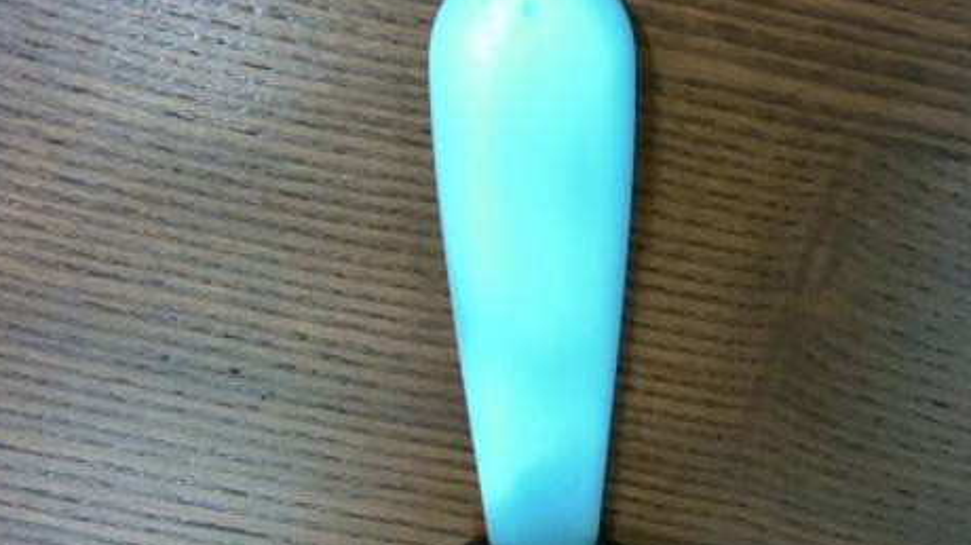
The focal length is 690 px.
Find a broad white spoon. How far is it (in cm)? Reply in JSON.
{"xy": [532, 34], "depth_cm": 6.9}
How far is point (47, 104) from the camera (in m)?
0.080
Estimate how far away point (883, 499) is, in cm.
9.6
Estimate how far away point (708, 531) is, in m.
0.097
